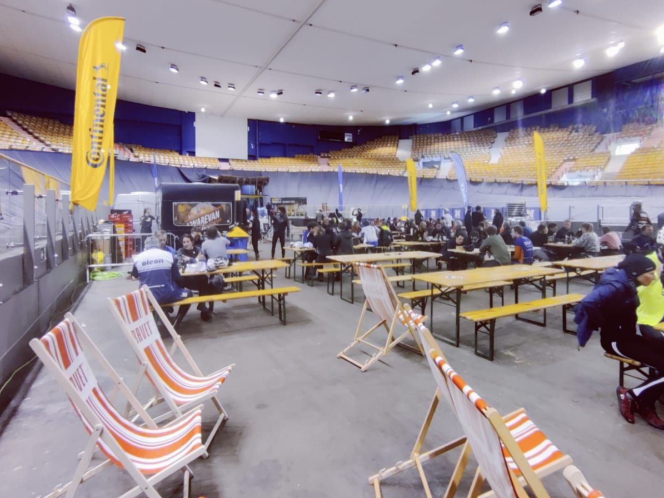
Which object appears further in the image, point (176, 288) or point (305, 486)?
point (176, 288)

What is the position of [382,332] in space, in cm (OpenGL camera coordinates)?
(64, -102, -485)

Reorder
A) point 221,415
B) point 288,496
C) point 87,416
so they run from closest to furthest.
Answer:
point 87,416 < point 288,496 < point 221,415

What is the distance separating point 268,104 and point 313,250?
11338mm

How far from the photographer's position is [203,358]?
406 centimetres

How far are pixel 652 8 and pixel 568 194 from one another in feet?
17.7

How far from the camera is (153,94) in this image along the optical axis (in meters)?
15.4

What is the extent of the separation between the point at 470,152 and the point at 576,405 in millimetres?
19237

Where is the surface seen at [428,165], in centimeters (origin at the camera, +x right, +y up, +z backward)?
(544, 476, -2094)

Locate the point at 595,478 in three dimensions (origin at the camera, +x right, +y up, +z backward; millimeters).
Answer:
(1472, -1266, -2203)

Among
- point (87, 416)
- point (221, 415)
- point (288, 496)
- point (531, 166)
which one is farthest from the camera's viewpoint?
point (531, 166)

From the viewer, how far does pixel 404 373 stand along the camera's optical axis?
3638mm

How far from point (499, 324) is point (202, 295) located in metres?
4.08

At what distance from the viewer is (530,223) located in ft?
41.9

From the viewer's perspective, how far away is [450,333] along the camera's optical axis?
4752mm

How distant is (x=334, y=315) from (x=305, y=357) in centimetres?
167

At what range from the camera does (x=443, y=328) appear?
16.3 ft

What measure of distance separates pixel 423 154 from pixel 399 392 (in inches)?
805

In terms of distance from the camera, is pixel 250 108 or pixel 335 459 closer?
pixel 335 459

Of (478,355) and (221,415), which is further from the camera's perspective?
(478,355)

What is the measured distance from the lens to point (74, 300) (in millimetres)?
6557

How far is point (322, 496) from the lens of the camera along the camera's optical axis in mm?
2094

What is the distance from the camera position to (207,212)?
9.54 m
